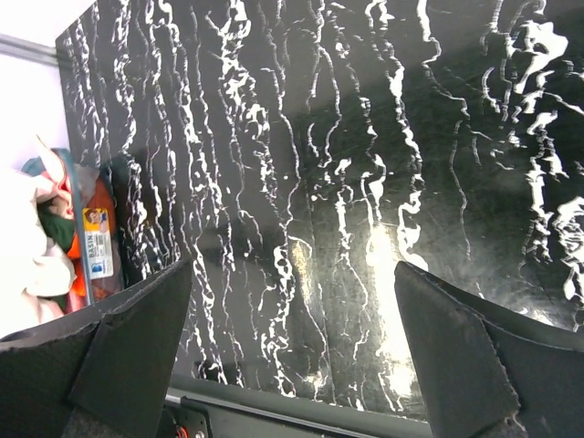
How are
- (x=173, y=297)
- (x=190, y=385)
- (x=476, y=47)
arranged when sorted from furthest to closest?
1. (x=190, y=385)
2. (x=476, y=47)
3. (x=173, y=297)

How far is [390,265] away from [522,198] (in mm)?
139

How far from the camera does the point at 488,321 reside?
3.30 inches

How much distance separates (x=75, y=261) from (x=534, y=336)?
67.9 centimetres

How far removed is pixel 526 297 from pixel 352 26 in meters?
0.32

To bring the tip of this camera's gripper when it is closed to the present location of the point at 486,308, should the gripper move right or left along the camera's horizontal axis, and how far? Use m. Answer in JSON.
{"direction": "right", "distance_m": 0.052}

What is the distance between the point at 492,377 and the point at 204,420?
1.976 feet

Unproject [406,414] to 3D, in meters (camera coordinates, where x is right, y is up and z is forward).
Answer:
(0.121, -0.210, 0.387)

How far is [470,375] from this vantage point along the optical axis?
0.284 feet

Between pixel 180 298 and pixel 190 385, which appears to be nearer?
pixel 180 298

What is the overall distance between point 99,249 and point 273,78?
0.44m

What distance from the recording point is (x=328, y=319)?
434 millimetres

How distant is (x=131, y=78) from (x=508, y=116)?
59.0cm

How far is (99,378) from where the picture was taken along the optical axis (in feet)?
0.27

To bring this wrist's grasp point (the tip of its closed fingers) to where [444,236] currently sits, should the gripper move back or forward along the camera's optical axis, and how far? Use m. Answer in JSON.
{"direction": "forward", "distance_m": 0.201}

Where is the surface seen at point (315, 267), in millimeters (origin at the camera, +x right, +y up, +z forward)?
(24, -55, 438)

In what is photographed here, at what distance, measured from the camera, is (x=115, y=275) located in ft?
2.17

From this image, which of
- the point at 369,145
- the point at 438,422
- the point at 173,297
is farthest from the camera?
the point at 369,145

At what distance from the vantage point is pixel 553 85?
0.29m

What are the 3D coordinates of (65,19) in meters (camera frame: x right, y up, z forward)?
(-0.468, 0.413, 0.718)

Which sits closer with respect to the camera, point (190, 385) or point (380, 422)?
point (380, 422)

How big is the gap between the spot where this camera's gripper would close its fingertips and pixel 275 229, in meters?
0.32

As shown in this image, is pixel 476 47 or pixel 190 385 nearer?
pixel 476 47

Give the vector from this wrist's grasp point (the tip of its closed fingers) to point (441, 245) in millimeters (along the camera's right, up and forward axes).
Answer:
(146, -3, 204)

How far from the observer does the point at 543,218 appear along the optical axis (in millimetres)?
303

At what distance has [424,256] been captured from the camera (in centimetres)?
36.3

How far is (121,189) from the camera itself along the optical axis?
0.67m
